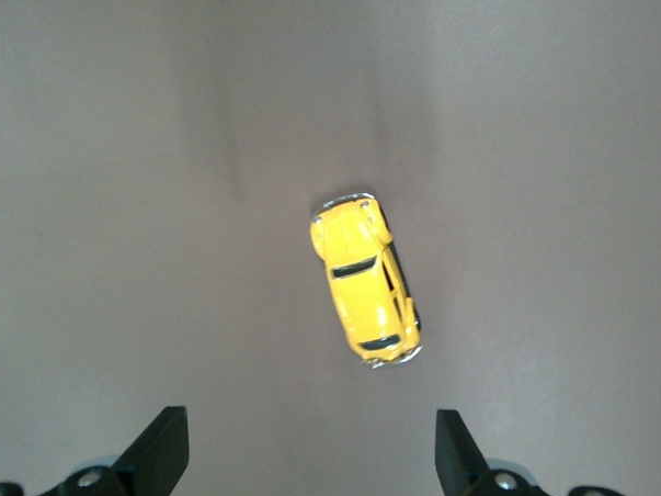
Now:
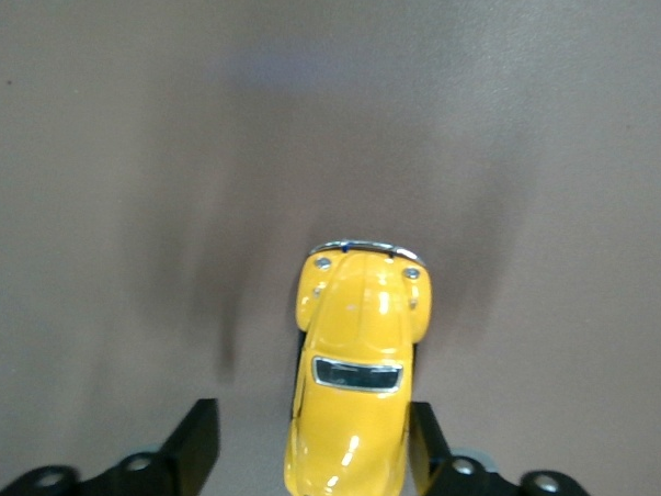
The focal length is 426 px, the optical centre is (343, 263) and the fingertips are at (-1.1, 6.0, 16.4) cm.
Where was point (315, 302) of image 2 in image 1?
[321, 241]
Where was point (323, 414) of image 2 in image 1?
[345, 293]
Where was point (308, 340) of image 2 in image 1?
[326, 262]
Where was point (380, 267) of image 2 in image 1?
[346, 208]
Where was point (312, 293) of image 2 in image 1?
[318, 237]
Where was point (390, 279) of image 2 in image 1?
[353, 212]
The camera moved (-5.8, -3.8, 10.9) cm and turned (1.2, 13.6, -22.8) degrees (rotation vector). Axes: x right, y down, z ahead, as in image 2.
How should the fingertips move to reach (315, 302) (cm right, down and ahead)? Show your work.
Same point in image 1: (321, 241)
Lens distortion: small
Corrected for the turn = (321, 241) rotated by (-1.2, -13.6, 22.8) degrees = (228, 222)
Shift in x = 228 − 315 = -87 px
Pixels from centre = 228 − 343 = -115 px
Depth = (focal length × move right − pixels from centre × move ahead) ÷ shift = (426 × (-5.8) − (-115) × 10.9) ÷ (-87) = (-2470.8 − (-1253.5)) ÷ (-87) = -1217.3 ÷ (-87) = 14.0 cm
Right of the camera = (x − centre x) × depth ÷ focal length = (315 − 343) × 14.0 ÷ 426 = -0.9 cm
Down from the camera = (y − centre y) × depth ÷ focal length = (302 − 263) × 14.0 ÷ 426 = 1.3 cm
Offset = (right, down, depth) − fingertips = (-0.9, 1.3, 14.0) − (-1.1, 6.0, 16.4) = (0.2, -4.7, -2.4) cm
Between the fingers? no
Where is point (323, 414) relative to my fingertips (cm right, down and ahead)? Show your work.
Same point in image 1: (345, 293)
Lens distortion: small
Corrected for the turn = (345, 293) rotated by (-1.2, -13.6, 22.8) degrees = (231, 281)
Shift in y = 281 − 414 = -133 px
Pixels from centre = 281 − 263 = 18 px
Depth = (focal length × move down − pixels from centre × move ahead) ÷ shift = (426 × (-3.8) − 18 × 10.9) ÷ (-133) = (-1618.8 − 196.2) ÷ (-133) = -1815 ÷ (-133) = 13.6 cm
Right of the camera = (x − centre x) × depth ÷ focal length = (323 − 343) × 13.6 ÷ 426 = -0.6 cm
Down from the camera = (y − centre y) × depth ÷ focal length = (414 − 263) × 13.6 ÷ 426 = 4.8 cm
Offset = (right, down, depth) − fingertips = (-0.6, 4.8, 13.6) − (-1.1, 6.0, 16.4) = (0.5, -1.2, -2.8) cm
Between the fingers? maybe
